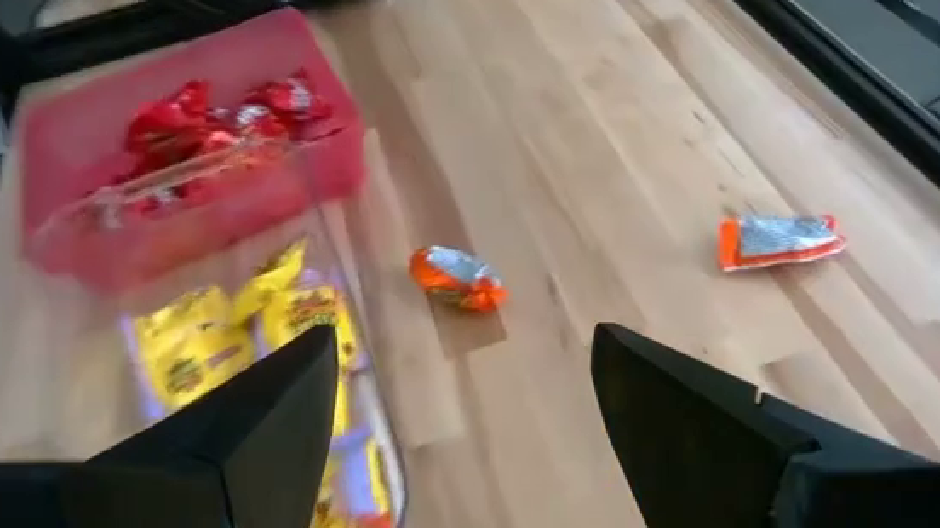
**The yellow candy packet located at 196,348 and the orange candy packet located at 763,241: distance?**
about 0.378 m

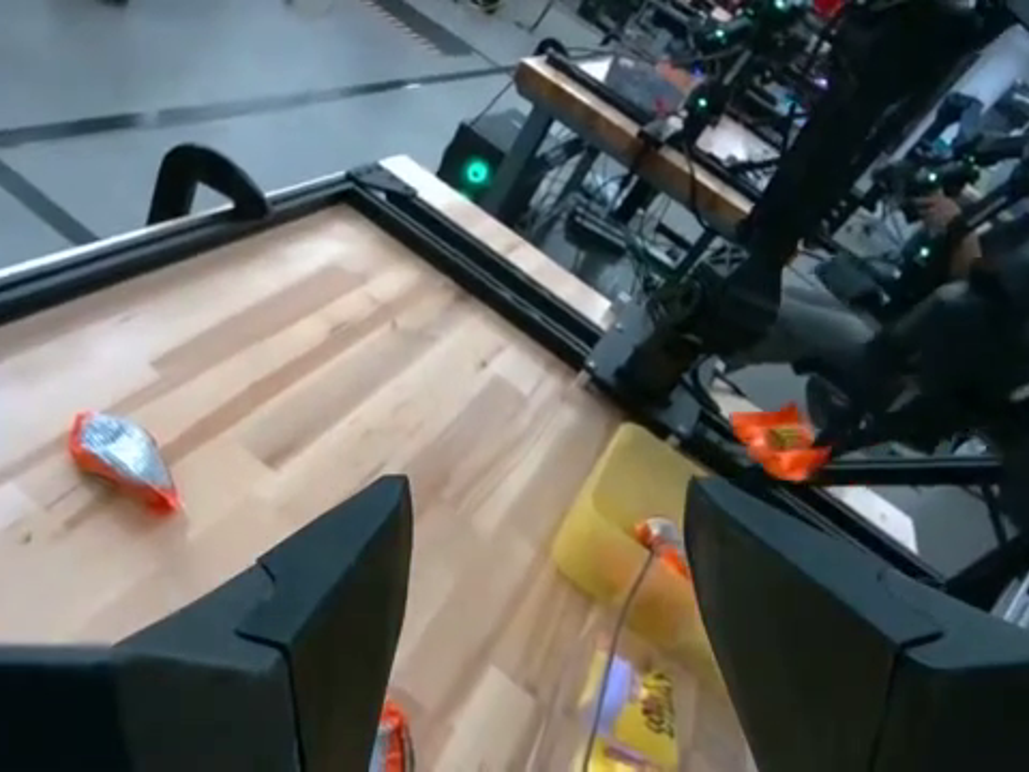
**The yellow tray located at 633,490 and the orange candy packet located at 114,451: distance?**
about 0.349 m

